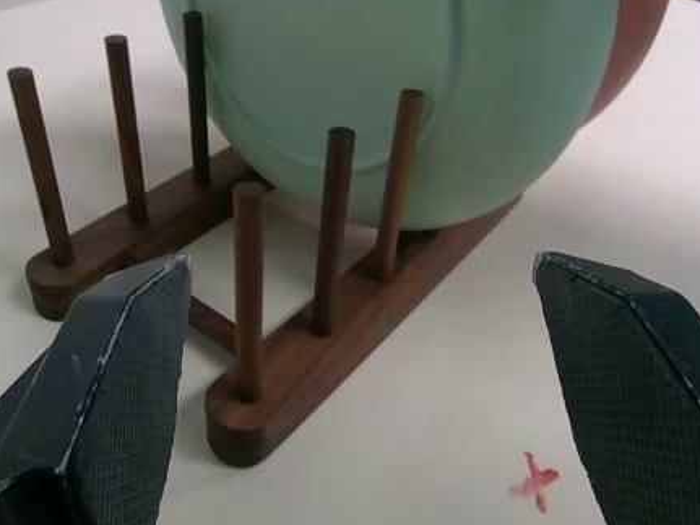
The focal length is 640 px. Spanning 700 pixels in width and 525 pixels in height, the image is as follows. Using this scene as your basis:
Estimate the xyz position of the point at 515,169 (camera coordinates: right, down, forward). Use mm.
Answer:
(54, -31, 213)

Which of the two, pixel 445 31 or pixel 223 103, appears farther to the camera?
pixel 223 103

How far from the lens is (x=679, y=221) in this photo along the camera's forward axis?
322mm

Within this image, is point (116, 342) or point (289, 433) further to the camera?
point (289, 433)

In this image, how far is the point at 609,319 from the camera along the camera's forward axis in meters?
0.083

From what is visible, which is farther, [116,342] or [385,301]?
[385,301]

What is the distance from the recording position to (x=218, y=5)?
23.3 cm

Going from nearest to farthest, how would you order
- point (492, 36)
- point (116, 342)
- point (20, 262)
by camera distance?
1. point (116, 342)
2. point (492, 36)
3. point (20, 262)

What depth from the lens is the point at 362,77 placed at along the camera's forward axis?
0.211 metres

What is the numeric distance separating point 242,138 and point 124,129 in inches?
2.04

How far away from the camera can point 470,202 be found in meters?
0.227

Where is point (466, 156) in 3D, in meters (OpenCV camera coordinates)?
(0.038, -0.034, 0.209)

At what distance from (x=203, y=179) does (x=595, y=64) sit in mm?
164

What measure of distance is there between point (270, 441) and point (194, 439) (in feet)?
0.081

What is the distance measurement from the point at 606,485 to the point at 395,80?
14.8 cm

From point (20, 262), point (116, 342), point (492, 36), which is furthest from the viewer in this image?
point (20, 262)

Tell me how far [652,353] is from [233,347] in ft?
0.536

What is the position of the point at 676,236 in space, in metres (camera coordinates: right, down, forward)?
(0.154, -0.013, 0.313)

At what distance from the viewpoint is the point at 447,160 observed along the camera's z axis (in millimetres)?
212

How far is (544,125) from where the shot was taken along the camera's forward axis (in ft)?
0.654

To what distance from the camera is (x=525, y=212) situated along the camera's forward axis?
1.038ft

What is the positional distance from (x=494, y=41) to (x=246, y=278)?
0.097 meters

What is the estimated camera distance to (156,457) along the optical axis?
0.083 metres
